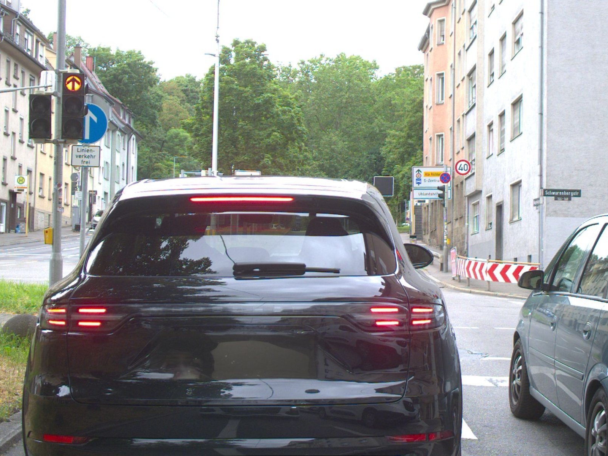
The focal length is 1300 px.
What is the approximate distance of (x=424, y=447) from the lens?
206 inches

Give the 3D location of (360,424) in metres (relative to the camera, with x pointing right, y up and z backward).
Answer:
(0.23, -0.78, -5.21)

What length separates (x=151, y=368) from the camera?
5235 millimetres

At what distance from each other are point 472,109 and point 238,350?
1968 inches

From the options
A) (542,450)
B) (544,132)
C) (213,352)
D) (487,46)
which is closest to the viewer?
(213,352)

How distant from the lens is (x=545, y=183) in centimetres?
3706

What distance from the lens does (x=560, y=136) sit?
3649cm

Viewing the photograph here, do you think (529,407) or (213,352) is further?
(529,407)

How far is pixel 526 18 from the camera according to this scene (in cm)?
4145

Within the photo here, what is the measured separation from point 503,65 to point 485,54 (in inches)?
172

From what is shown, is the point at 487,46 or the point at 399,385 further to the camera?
the point at 487,46

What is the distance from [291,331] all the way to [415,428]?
637mm

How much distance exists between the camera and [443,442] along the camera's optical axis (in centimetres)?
520

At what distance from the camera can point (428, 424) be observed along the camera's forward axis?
5238 mm

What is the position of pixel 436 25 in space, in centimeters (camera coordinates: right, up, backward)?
(676, 1026, -6647)

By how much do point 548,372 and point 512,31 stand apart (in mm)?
36453

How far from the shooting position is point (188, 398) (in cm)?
523

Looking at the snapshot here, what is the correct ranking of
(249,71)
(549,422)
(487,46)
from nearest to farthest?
1. (549,422)
2. (487,46)
3. (249,71)

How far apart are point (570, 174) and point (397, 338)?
3205cm

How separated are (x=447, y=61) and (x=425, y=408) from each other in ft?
199

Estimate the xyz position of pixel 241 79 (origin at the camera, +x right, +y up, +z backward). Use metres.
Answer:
(-2.96, 6.99, -61.72)

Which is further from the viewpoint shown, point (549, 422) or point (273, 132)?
point (273, 132)

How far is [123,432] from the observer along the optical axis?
5.15 m
